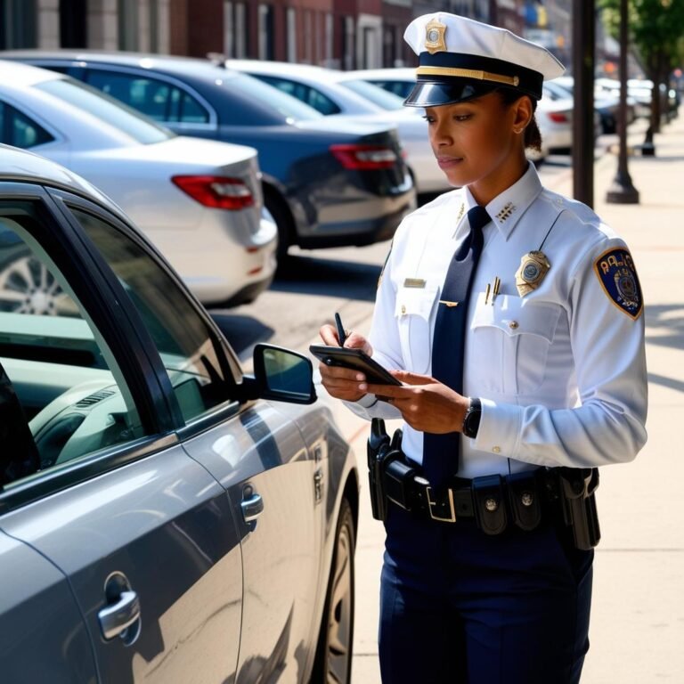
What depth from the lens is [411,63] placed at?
6150 cm

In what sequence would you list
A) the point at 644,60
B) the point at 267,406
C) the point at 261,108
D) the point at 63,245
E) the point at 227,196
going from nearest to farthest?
the point at 63,245, the point at 267,406, the point at 227,196, the point at 261,108, the point at 644,60

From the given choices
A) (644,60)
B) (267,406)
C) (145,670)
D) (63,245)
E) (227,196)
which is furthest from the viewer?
(644,60)

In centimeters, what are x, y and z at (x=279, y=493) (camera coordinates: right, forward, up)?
(-13, 294, -31)

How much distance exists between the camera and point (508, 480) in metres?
2.48

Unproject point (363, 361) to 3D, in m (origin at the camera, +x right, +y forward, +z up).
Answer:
(0.03, 2.32, -0.03)

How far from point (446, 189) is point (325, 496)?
15.3 meters

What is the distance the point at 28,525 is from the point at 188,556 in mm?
399

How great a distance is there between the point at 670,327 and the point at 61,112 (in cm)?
442

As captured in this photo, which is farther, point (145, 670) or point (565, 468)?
point (565, 468)

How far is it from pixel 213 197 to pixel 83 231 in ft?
19.5

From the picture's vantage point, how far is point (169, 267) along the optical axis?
3055 mm

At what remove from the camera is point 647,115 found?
65.8 m

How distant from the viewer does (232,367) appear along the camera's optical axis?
10.7 ft

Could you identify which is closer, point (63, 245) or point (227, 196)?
point (63, 245)

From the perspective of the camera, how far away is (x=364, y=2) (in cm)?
5341

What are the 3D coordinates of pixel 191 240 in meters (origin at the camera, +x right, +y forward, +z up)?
(-0.88, 8.45, 0.59)

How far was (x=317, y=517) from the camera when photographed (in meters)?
3.28

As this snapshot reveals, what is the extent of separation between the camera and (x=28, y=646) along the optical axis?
1.75m

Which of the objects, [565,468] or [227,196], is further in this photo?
[227,196]

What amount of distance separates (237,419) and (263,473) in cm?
25

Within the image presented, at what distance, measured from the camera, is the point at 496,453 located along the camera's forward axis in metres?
2.46

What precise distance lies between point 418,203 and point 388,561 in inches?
596
